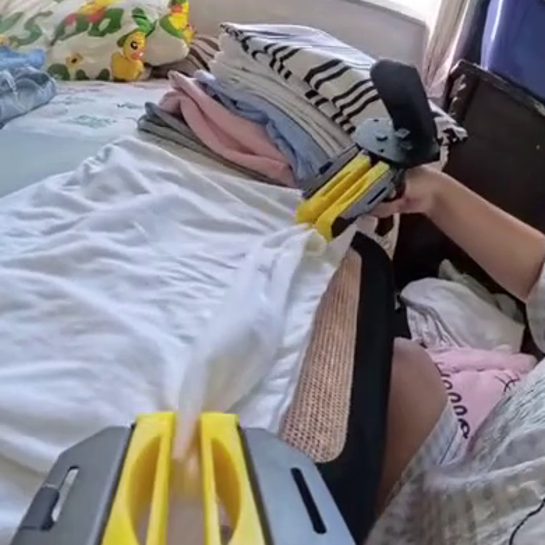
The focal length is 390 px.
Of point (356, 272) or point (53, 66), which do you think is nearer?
point (356, 272)

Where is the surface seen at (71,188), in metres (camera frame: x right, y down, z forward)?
(-0.207, -0.101, 0.392)

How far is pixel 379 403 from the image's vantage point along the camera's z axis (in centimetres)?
29.2

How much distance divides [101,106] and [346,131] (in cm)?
54.1

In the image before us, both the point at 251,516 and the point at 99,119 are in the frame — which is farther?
the point at 99,119

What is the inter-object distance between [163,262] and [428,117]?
0.312 metres

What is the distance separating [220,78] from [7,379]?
627mm

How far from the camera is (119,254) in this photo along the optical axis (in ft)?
0.945

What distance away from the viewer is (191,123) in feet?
2.073

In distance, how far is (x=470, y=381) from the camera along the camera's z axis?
0.683 m

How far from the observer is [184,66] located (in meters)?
1.469

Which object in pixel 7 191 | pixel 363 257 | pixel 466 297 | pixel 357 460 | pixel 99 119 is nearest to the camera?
pixel 357 460

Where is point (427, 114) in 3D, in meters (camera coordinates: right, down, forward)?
(0.162, -0.170, 0.397)

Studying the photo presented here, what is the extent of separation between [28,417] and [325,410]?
0.616 ft

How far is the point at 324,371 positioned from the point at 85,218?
0.241 meters

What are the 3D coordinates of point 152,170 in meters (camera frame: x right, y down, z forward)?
(-0.133, -0.125, 0.452)

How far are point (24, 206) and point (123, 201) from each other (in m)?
0.099

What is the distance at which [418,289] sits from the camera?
3.721 ft

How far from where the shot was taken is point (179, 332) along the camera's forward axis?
235mm

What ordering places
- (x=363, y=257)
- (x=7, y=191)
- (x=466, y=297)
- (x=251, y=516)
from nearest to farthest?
(x=251, y=516)
(x=7, y=191)
(x=363, y=257)
(x=466, y=297)

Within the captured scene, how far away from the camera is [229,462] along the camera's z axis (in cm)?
9.1

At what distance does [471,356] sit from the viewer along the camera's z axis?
0.771m

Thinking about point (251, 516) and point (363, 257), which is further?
point (363, 257)
